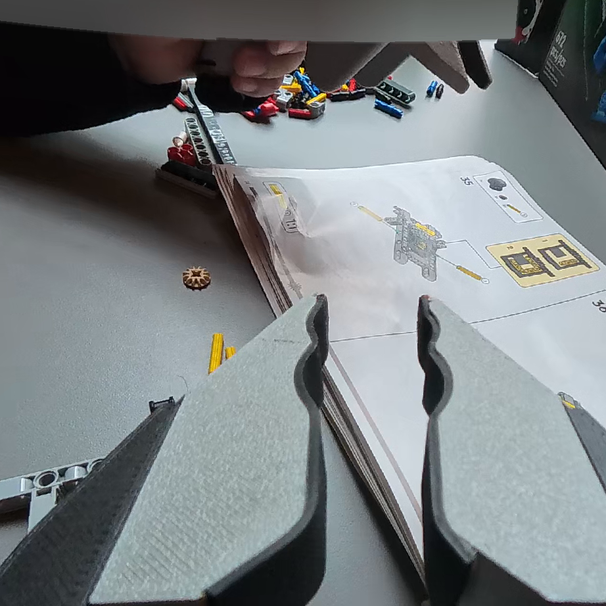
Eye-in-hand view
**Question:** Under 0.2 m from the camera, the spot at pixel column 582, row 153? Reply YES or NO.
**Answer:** NO

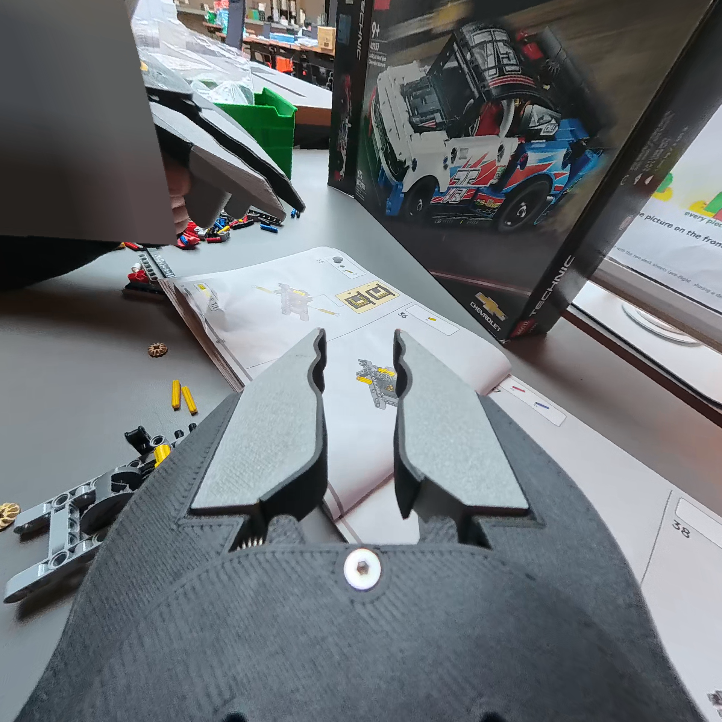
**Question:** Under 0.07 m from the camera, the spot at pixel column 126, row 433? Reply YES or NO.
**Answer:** NO

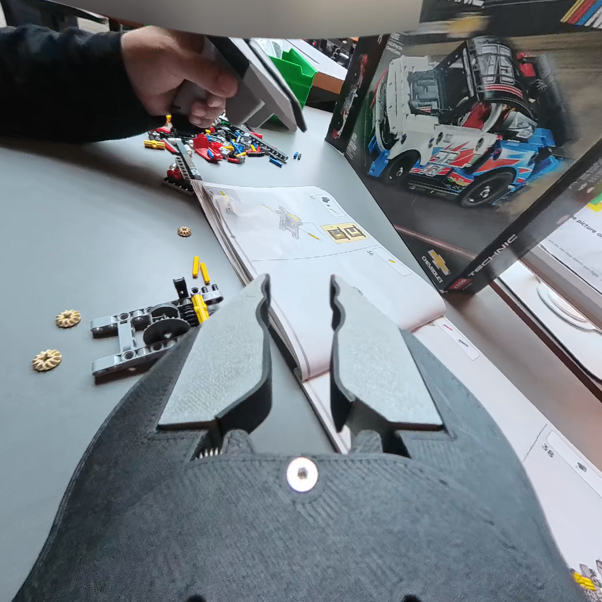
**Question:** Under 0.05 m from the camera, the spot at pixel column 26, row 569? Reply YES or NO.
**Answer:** NO

